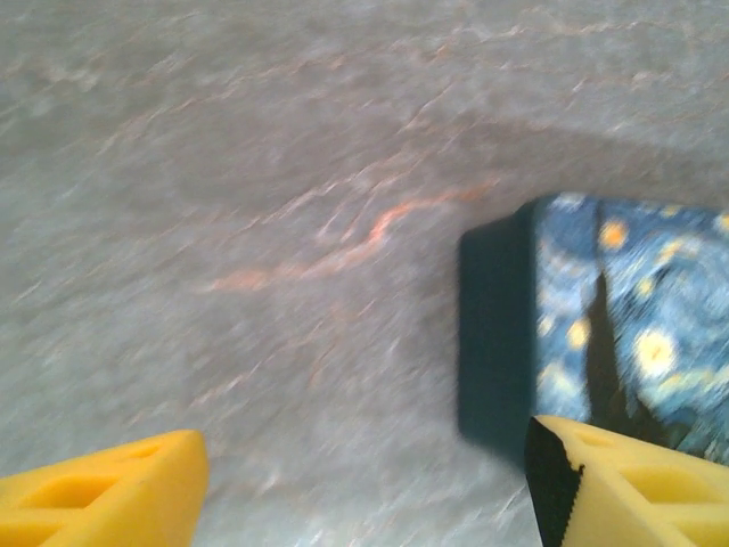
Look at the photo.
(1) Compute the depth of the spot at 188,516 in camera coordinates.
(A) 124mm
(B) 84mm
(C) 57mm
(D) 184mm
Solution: B
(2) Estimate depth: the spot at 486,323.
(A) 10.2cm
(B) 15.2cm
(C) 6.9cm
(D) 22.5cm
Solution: D
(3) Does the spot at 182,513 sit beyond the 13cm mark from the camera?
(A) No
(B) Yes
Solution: A
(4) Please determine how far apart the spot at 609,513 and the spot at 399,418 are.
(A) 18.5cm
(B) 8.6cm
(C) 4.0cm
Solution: A
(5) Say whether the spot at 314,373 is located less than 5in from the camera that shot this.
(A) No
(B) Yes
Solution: A
